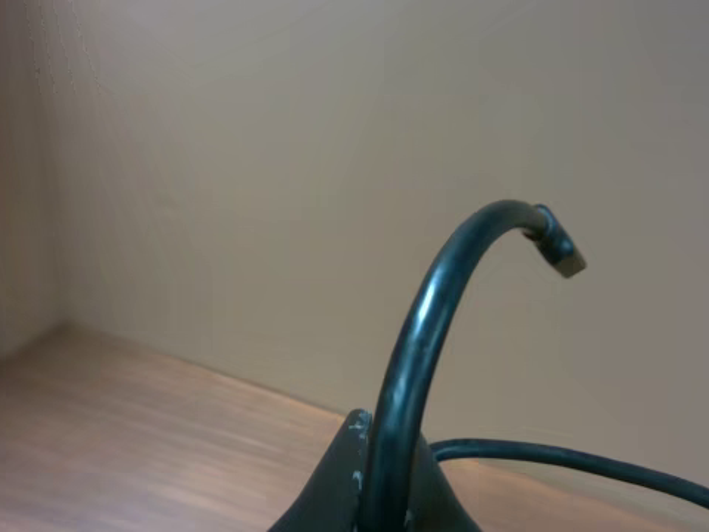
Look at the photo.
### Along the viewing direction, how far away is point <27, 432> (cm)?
Depth: 59.4 cm.

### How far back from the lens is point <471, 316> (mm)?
574 mm or so.

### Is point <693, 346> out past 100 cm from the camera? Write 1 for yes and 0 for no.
0

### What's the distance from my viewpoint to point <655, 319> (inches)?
Approximately 19.9 in.

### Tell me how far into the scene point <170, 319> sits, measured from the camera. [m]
0.720 m, roughly.

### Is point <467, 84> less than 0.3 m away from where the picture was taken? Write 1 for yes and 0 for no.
0

